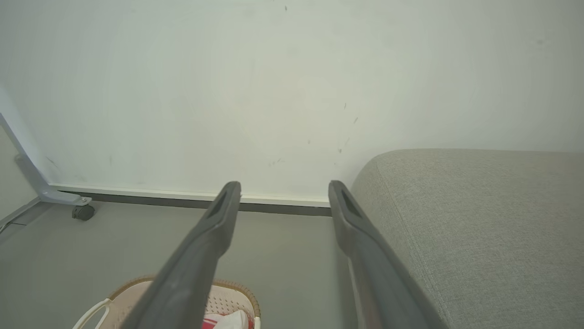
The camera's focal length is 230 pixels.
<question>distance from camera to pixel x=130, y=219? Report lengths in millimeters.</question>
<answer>754 mm</answer>
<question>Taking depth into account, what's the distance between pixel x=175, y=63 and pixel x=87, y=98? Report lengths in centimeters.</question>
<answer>31.3 cm</answer>
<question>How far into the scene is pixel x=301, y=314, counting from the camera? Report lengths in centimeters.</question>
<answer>49.9 cm</answer>
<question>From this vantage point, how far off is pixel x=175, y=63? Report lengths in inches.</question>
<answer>21.0 in</answer>
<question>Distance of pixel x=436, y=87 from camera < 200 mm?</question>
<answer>No</answer>
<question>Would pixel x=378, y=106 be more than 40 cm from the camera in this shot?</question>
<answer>Yes</answer>
